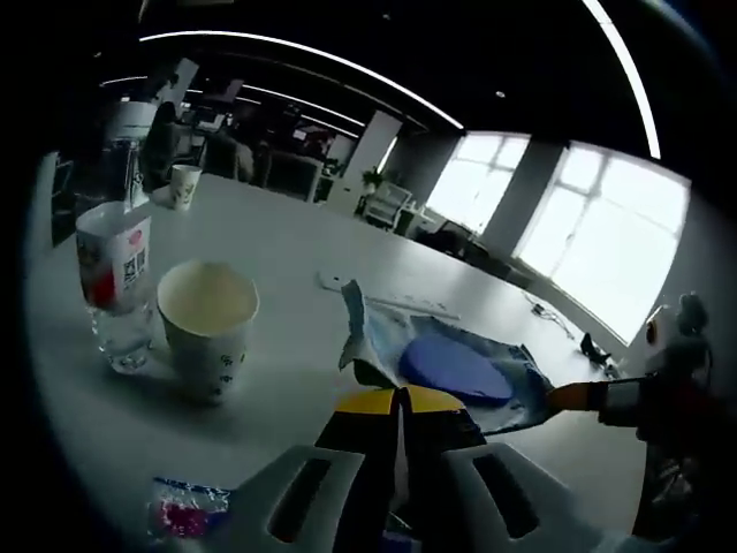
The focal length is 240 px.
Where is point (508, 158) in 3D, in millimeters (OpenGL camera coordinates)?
(1716, 1865, -2977)

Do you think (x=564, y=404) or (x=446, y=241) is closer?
(x=564, y=404)

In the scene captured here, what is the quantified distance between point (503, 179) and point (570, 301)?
2.017 m

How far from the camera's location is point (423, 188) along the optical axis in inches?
175.75

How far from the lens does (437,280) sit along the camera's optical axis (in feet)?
2.168

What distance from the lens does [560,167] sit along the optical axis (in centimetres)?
219.8

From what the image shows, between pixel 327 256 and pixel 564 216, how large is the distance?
2684mm

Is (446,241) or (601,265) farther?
(446,241)

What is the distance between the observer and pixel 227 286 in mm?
137

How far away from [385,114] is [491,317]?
558.6cm

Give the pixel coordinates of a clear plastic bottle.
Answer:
(115, 277)

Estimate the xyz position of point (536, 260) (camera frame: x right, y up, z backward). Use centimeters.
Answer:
(158.0, 25.5, -235.0)

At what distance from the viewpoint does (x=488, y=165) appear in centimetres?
328.6

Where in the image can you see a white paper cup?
(210, 326)

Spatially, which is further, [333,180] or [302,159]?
[333,180]

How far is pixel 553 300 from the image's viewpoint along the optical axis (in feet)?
6.585

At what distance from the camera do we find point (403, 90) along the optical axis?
3.087 metres

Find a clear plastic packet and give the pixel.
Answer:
(380, 346)

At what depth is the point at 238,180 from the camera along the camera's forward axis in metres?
1.452

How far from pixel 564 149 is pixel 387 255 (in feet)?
9.975
